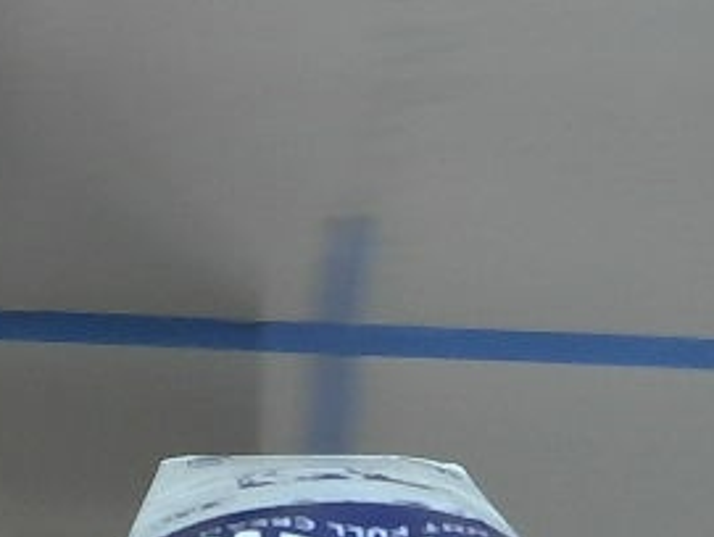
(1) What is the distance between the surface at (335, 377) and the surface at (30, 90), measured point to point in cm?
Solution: approximately 13.0 centimeters
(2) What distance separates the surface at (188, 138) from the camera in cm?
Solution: approximately 37.8 centimeters
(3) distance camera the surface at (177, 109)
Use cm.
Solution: approximately 37.7 centimeters
